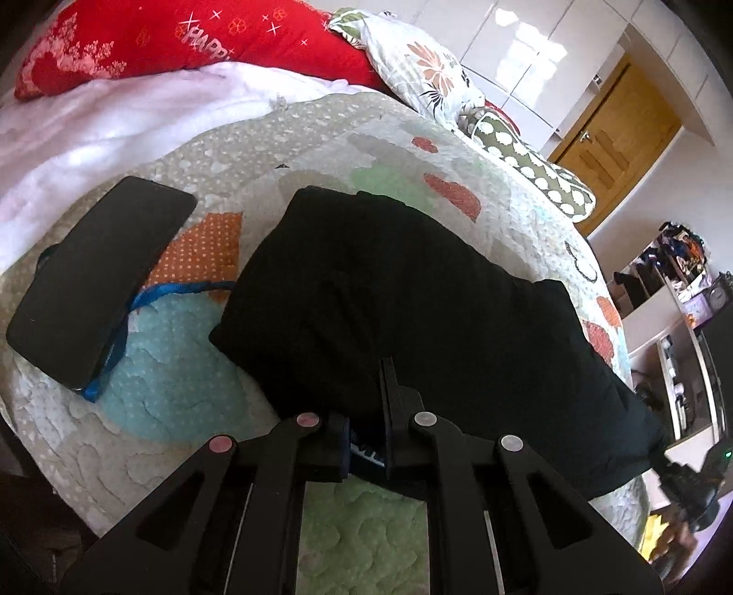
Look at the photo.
In this picture, how far from the camera is the spot at pixel (380,499)?
Options: 12 cm | 1 cm | 3 cm | 6 cm
12 cm
Please compare the spot at pixel (226,363) and the spot at pixel (299,143) and say which is nearer to the camera.
Options: the spot at pixel (226,363) | the spot at pixel (299,143)
the spot at pixel (226,363)
Tell me if the spot at pixel (427,334) is beyond 9 cm from the camera.
Options: Yes | No
Yes
camera to the spot at pixel (268,224) distance pls
Options: 19 cm | 10 cm | 5 cm
19 cm
I'd like to know which is nearer the camera: the spot at pixel (182,446) or the spot at pixel (456,489).
Options: the spot at pixel (182,446) | the spot at pixel (456,489)
the spot at pixel (456,489)
